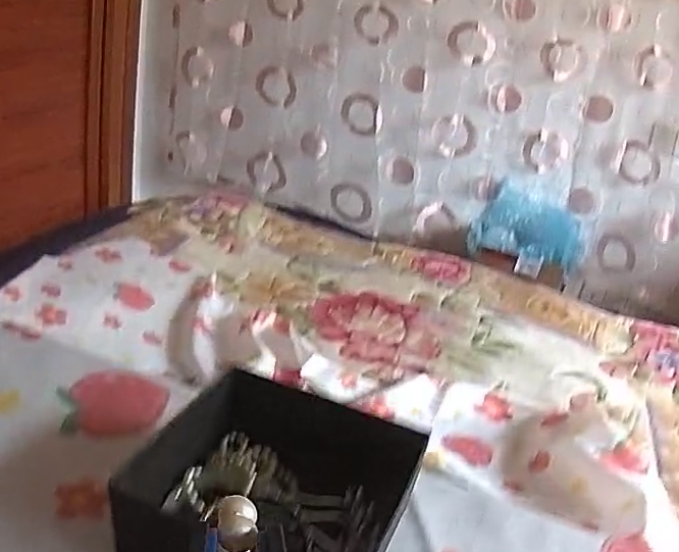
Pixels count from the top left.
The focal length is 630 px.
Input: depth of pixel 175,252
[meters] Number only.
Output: 1.245
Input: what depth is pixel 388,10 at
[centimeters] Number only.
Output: 196.2
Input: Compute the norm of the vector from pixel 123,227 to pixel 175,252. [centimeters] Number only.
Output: 15.1
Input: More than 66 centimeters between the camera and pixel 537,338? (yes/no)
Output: yes
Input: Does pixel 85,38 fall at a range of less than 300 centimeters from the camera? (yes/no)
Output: yes
